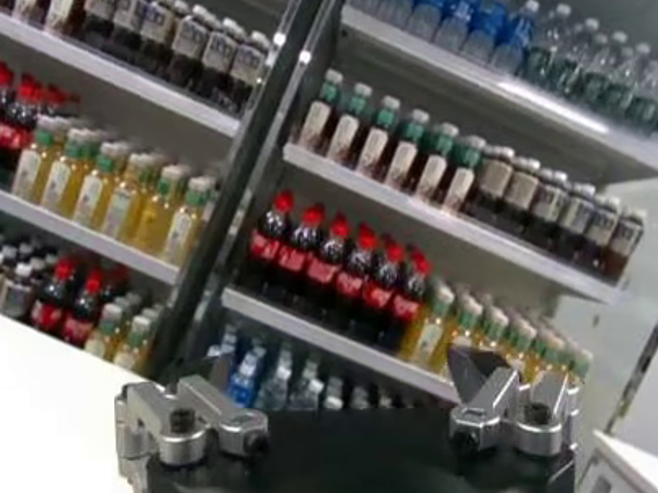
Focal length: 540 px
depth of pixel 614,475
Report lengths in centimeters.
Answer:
105.6
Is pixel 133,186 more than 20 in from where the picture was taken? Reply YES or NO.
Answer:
YES
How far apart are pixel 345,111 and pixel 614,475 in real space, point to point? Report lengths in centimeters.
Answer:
94.8
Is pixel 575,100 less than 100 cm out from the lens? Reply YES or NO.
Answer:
NO
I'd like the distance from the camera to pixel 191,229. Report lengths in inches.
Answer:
49.3
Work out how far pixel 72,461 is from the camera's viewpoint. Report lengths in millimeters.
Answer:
371
